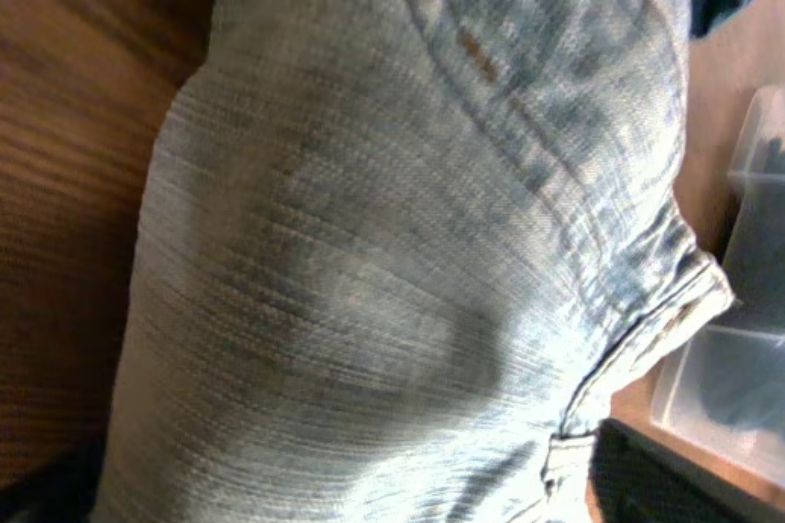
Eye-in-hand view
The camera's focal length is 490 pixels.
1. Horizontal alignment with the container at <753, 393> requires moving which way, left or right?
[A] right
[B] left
[A]
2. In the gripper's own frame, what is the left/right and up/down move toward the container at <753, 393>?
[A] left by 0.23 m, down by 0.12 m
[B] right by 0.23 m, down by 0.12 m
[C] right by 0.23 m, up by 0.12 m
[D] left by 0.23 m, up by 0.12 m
[B]
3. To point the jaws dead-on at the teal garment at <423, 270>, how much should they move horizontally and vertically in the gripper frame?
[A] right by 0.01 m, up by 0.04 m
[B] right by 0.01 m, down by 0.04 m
[A]
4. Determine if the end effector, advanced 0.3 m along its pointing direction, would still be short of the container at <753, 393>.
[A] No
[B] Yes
[A]
